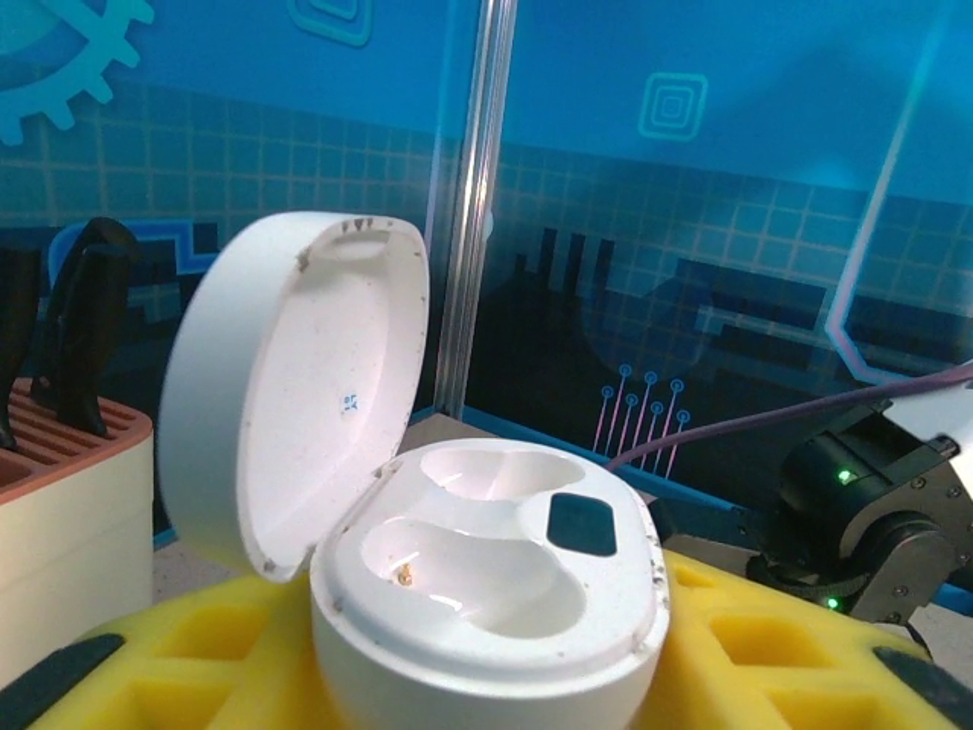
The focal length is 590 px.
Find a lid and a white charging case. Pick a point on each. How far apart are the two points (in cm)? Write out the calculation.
Lid: pixel (295, 361), depth ≈ 7.6 cm
White charging case: pixel (491, 589), depth ≈ 6.2 cm
Difference in the image plane ≈ 3.5 cm
Depth difference = 7.6 - 6.2 = 1.4 cm
Straight-line distance = √(difference in the image plane² + depth difference²) = √(3.5² + 1.4²) = 3.8 cm
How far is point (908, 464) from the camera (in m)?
0.271
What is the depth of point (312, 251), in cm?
6.2
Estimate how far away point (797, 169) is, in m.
0.672
